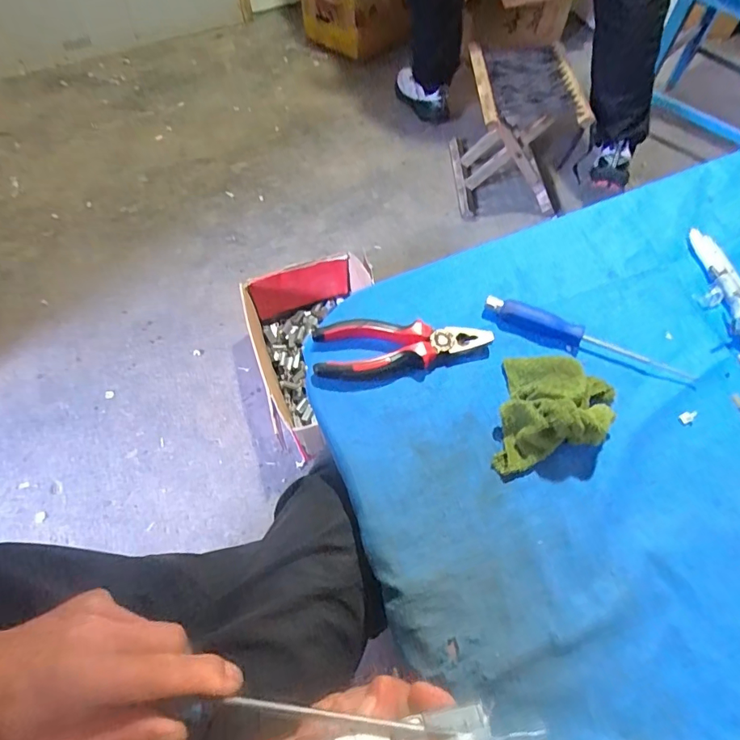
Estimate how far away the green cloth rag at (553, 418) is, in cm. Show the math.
Endpoints: (513, 358), (513, 478)
Real size: about 9.7 cm
Size in pixels = 478 - 358 = 120 px
Focal length: about 480 px
Distance from the camera = focal length * real size / size in pixels = 480 * 9.7 / 120 = 38.8 cm
